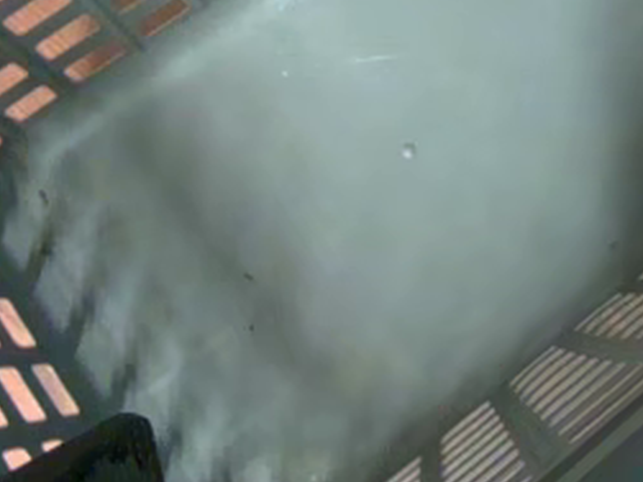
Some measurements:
Operator: How far from the camera would you say the basket at (395, 144) is? Reply in plain English.
Robot: The range from the camera to the basket at (395, 144) is 402mm.
Operator: Give me the direct distance from the basket at (395, 144) to point (90, 70). Reply in plain English.
Robot: Measured point to point, the basket at (395, 144) and point (90, 70) are 145mm apart.
Operator: In this image, is point (508, 111) over 200mm away from the camera? True or false?
Robot: True.
Operator: How far back from the lens is point (357, 398)? Reply in plain English.
Robot: From the lens, point (357, 398) is about 387mm away.
Operator: For this image, determine the depth of point (267, 375). Reply in plain English.
Robot: Point (267, 375) sits 397mm from the camera.
Operator: Range to point (285, 280)? Reply in plain English.
Robot: The camera sees point (285, 280) at a depth of 402mm.
Operator: What depth would a depth sensor at the camera report for point (554, 8)? Reply in plain English.
Robot: The camera is separated from point (554, 8) by 397mm.
